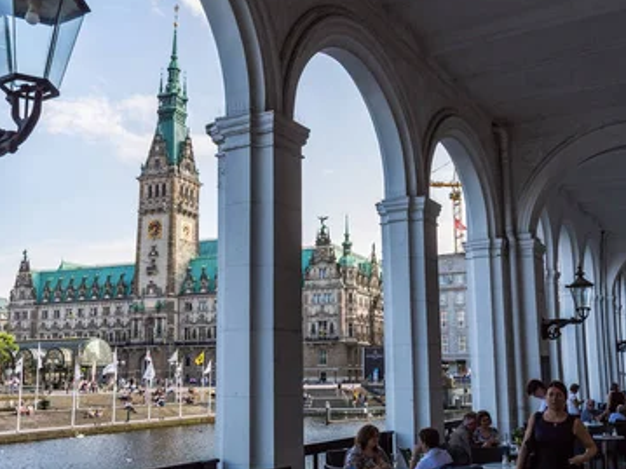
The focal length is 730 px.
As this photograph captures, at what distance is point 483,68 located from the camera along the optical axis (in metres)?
9.73

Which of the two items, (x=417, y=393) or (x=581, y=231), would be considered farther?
(x=581, y=231)

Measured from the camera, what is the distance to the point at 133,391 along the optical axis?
6904 centimetres

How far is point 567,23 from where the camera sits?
8414 mm

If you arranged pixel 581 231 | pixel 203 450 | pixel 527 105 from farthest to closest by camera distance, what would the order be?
pixel 203 450 > pixel 581 231 > pixel 527 105

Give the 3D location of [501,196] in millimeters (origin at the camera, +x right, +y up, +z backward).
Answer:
(2956, 600, -11392)

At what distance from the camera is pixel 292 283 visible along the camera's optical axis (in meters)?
5.99

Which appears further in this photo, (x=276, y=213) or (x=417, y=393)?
(x=417, y=393)

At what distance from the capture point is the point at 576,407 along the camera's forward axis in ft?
36.2

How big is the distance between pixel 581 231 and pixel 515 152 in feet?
22.1

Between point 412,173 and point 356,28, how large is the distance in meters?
1.96

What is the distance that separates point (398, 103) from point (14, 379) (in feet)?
185

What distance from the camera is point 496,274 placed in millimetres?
11003

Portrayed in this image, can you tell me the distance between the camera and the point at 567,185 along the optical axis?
15399 millimetres

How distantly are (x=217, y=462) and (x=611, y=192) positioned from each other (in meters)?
13.2

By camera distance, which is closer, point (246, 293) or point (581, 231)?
point (246, 293)

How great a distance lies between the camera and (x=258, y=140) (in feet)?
19.5

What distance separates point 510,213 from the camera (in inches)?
445

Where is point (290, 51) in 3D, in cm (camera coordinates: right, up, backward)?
(-19, 159, -636)

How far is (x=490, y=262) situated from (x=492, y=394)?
6.52ft

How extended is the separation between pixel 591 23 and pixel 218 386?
6.05 metres

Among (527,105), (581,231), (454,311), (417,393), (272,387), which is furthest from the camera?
(454,311)

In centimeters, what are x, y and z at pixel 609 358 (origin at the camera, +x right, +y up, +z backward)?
(771, -322, -1875)
